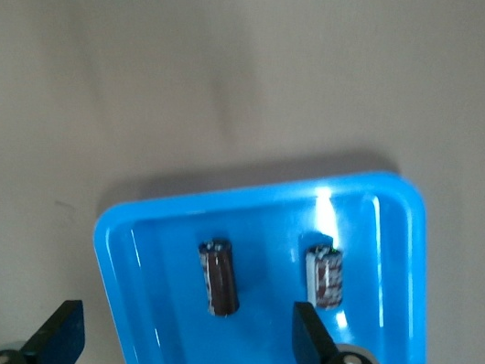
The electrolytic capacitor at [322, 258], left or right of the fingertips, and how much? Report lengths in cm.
9.9 to the right
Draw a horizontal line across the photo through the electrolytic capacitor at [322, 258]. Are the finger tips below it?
yes
